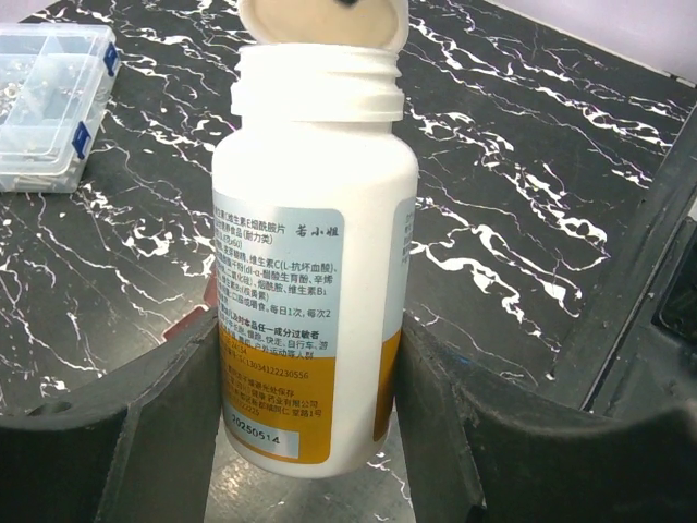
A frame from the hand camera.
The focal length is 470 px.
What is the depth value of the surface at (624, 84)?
22.2 inches
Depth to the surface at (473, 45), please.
22.9 inches
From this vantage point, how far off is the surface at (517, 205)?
18.0 inches
